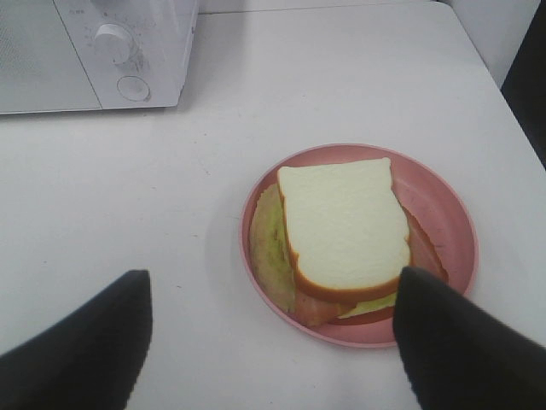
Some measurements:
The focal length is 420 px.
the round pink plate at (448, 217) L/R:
right
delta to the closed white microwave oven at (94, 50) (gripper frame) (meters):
left by 0.183 / up by 0.046 / forward by 0.383
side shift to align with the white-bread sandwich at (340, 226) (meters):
right by 0.061
